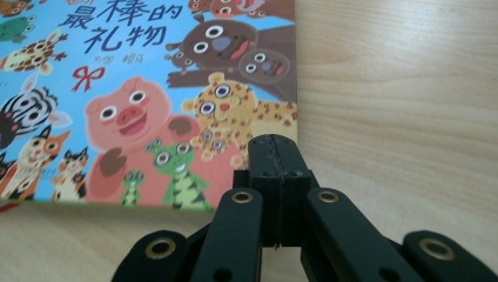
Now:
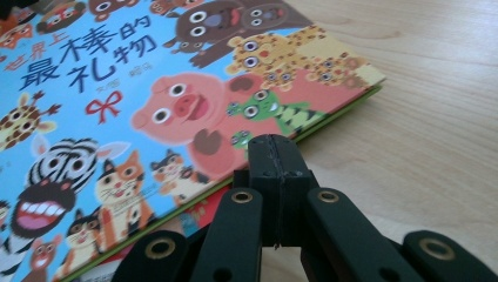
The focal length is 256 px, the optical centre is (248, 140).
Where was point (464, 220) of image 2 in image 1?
[350, 56]
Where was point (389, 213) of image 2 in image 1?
[307, 61]
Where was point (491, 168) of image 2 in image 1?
[365, 30]
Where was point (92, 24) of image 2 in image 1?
out of view
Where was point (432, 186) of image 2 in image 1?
[332, 43]
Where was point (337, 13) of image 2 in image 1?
out of view
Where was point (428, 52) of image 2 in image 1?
out of view
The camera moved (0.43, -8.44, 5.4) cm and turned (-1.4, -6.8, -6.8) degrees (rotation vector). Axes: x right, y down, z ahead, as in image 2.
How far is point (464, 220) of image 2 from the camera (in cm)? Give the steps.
Match in image 1: (350, 56)
Lens distortion: small
With the camera's turn undone = (350, 56) rotated by (1.4, 6.8, 6.8) degrees = (399, 59)
Disparity in y = 59 - 220 = -161 px
Pixels from centre = 59 - 140 = -81 px
Depth = (focal length * move down - pixels from centre * move ahead) / disparity = (256 * (-8.44) - (-81) * 5.4) / (-161) = (-2160.64 - (-437.4)) / (-161) = -1723.24 / (-161) = 10.7 cm
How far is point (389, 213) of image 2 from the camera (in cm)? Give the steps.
Match in image 1: (307, 61)
Lens distortion: small
With the camera's turn undone = (307, 61) rotated by (1.4, 6.8, 6.8) degrees = (350, 61)
Disparity in y = 61 - 213 = -152 px
Pixels from centre = 61 - 140 = -79 px
Depth = (focal length * move down - pixels from centre * move ahead) / disparity = (256 * (-8.44) - (-79) * 5.4) / (-152) = (-2160.64 - (-426.6)) / (-152) = -1734.04 / (-152) = 11.4 cm
